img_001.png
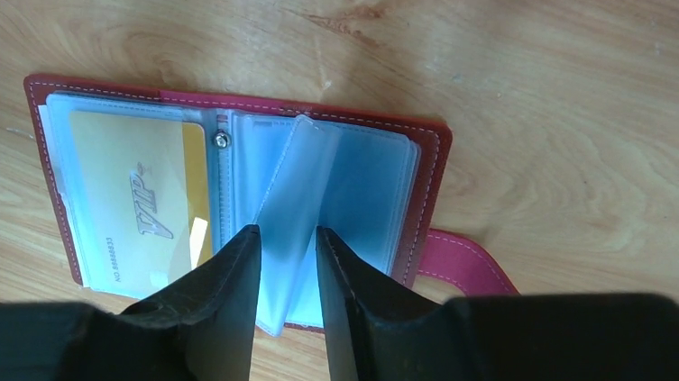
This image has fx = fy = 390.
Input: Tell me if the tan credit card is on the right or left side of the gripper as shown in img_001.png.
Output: left
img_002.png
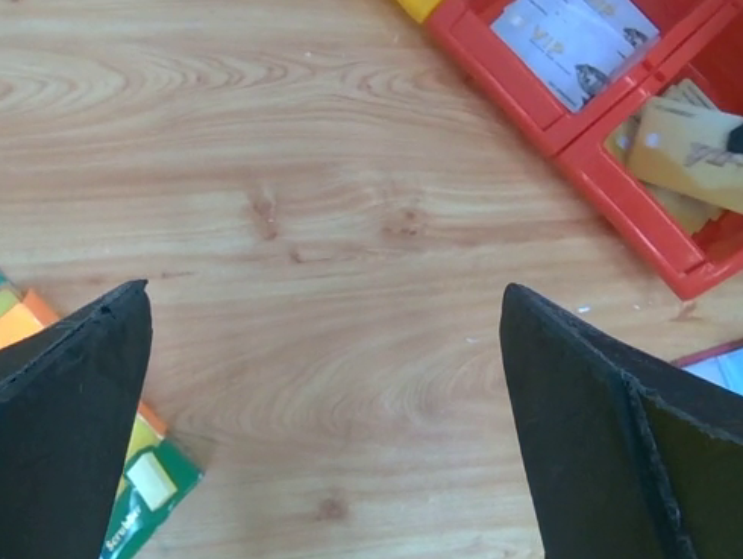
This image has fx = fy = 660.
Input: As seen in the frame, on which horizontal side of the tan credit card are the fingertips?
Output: left
